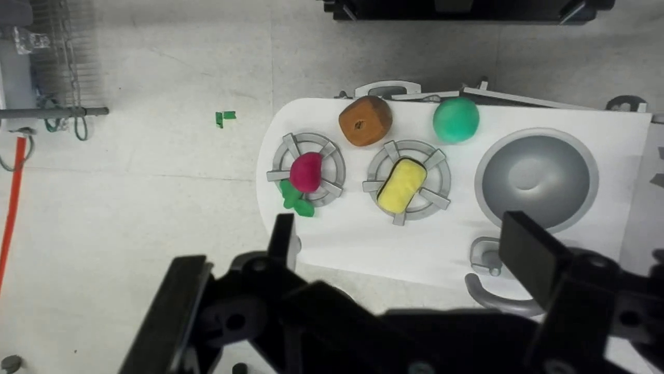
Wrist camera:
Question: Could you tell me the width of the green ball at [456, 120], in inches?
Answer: Around 2.6 inches, I'd say.

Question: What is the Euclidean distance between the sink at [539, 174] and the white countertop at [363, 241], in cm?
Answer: ~29.9 centimeters

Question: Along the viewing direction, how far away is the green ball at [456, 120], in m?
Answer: Somewhere near 0.549 meters.

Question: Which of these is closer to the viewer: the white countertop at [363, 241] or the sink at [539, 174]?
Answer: The sink, it seems.

